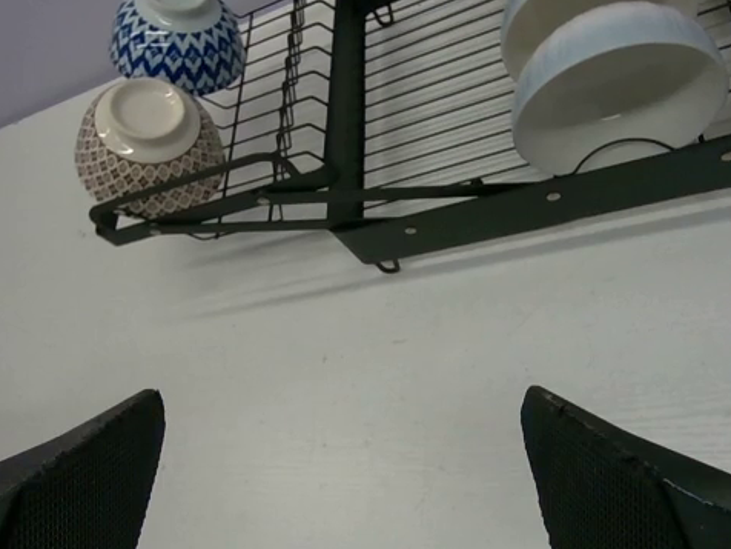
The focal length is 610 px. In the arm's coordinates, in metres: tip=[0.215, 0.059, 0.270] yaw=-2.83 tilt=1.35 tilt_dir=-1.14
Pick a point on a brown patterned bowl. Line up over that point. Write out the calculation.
Brown patterned bowl: pixel (146, 134)
Going straight down, the gripper lands at: (552, 514)
Offset right in the picture ≈ -0.210 m
Offset up in the picture ≈ 0.247 m
Picture right, in the arm's axes = (cos(yaw), sin(yaw)) = (cos(-2.83), sin(-2.83)) = (-0.952, -0.307)
Picture up, in the arm's axes = (-sin(yaw), cos(yaw)) = (0.307, -0.952)
Move = offset right · picture right + offset up · picture up = -0.210 · (-0.952, -0.307) + 0.247 · (0.307, -0.952) = (0.276, -0.171) m
Goal = tip + move = (0.215, 0.059) + (0.276, -0.171) = (0.491, -0.112) m
Distance to move = √(0.276² + (-0.171)²) = 0.325 m
Lined up already (within 0.02 m)? 0.325 ≥ 0.02, so no
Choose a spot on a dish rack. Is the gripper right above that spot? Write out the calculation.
Dish rack: pixel (341, 93)
Going straight down, the gripper lands at: (552, 514)
Offset right in the picture ≈ -0.075 m
Offset up in the picture ≈ 0.255 m
Picture right, in the arm's axes = (cos(yaw), sin(yaw)) = (cos(-2.83), sin(-2.83)) = (-0.952, -0.307)
Picture up, in the arm's axes = (-sin(yaw), cos(yaw)) = (0.307, -0.952)
Move = offset right · picture right + offset up · picture up = -0.075 · (-0.952, -0.307) + 0.255 · (0.307, -0.952) = (0.150, -0.220) m
Goal = tip + move = (0.215, 0.059) + (0.150, -0.220) = (0.365, -0.161) m
Distance to move = √(0.150² + (-0.220)²) = 0.266 m
Lined up (within 0.02 m)? 0.266 ≥ 0.02, so no
